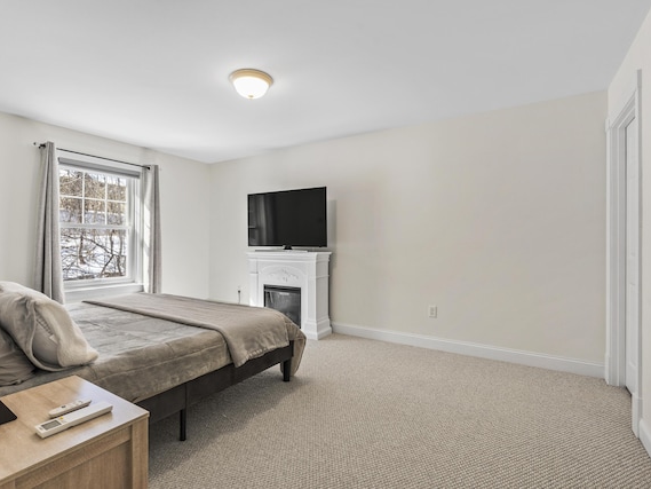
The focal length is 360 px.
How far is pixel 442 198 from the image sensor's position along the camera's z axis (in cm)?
380

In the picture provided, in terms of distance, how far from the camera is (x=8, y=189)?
11.2 feet

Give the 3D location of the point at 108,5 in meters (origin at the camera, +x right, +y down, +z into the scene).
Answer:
(-1.20, -1.32, 1.92)

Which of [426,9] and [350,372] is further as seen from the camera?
[350,372]

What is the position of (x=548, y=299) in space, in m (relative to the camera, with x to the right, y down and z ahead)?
(2.01, 0.50, 3.32)

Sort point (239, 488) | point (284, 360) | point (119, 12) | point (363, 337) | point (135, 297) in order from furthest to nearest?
1. point (363, 337)
2. point (135, 297)
3. point (284, 360)
4. point (119, 12)
5. point (239, 488)

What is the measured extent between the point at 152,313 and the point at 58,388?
4.34 ft

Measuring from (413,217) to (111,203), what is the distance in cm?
378

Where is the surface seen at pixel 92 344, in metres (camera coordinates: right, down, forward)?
(-1.35, 0.58, 2.01)

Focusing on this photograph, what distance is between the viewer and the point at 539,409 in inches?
99.4

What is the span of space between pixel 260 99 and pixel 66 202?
8.76 feet

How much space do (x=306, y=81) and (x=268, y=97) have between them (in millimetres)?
476

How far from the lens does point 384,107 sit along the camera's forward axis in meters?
3.45

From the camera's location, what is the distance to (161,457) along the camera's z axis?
187 centimetres

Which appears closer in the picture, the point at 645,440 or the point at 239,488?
the point at 239,488

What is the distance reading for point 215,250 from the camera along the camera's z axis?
5607 millimetres

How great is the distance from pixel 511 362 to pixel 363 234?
77.9 inches

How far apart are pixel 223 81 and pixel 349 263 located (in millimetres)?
2444

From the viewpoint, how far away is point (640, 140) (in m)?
2.19

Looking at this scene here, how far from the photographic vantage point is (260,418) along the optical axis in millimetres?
2303

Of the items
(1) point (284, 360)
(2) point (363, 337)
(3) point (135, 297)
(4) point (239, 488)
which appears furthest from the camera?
(2) point (363, 337)

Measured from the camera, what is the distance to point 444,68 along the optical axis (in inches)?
107

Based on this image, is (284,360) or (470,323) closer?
(284,360)
